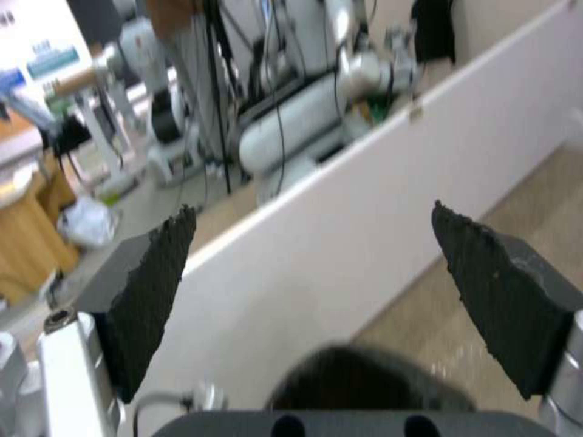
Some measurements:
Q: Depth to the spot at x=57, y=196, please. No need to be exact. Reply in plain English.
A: The range from the camera to the spot at x=57, y=196 is 2.1 metres.
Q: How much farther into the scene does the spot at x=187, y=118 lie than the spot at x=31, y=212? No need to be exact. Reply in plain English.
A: The distance from the camera to the spot at x=187, y=118 exceeds that to the spot at x=31, y=212 by 0.7 metres.
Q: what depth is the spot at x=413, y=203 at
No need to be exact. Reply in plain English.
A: In camera coordinates, the spot at x=413, y=203 has a depth of 0.8 metres.
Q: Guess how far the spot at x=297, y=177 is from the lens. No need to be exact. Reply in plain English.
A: Looking through the camera, the spot at x=297, y=177 is about 1.2 metres away.
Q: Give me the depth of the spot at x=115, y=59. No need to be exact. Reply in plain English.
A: From where the picture was taken, the spot at x=115, y=59 is about 2.3 metres away.
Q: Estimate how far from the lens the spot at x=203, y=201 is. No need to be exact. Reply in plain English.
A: Along the camera's viewing axis, the spot at x=203, y=201 is 2.0 metres out.
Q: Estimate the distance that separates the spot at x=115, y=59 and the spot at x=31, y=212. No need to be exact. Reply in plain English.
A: A string stretched from the spot at x=115, y=59 to the spot at x=31, y=212 would measure 1.1 metres.
